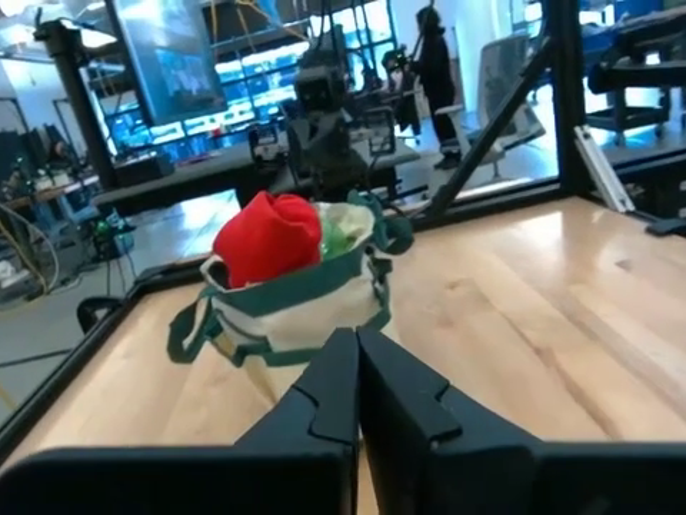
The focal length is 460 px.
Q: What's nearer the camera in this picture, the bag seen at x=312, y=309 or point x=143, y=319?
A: I'd say the bag seen at x=312, y=309.
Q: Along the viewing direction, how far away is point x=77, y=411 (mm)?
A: 460 millimeters, roughly.
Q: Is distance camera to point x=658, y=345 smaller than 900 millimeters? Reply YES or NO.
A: YES
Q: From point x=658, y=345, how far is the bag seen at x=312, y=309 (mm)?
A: 284 millimeters
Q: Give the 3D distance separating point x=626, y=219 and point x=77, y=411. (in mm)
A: I get 696 millimeters.
